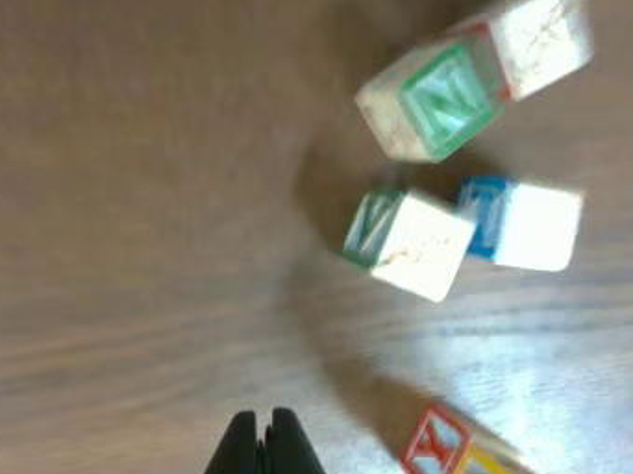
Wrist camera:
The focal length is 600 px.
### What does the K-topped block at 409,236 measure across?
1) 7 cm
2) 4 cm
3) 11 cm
2) 4 cm

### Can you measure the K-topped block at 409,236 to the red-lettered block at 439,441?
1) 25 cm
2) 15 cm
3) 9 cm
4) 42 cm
3) 9 cm

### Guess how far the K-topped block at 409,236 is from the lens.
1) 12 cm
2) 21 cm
2) 21 cm

